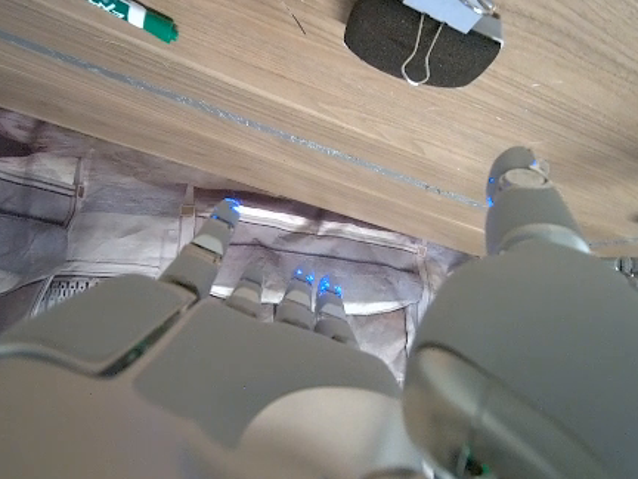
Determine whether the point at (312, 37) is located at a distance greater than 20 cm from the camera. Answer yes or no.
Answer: yes
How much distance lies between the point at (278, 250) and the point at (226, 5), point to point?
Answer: ~50.8 cm
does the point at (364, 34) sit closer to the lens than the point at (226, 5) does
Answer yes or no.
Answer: yes
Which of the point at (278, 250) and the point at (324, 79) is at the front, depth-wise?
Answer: the point at (324, 79)
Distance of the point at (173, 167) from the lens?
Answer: ~65.4 cm
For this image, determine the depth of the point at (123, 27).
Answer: ~33.4 cm
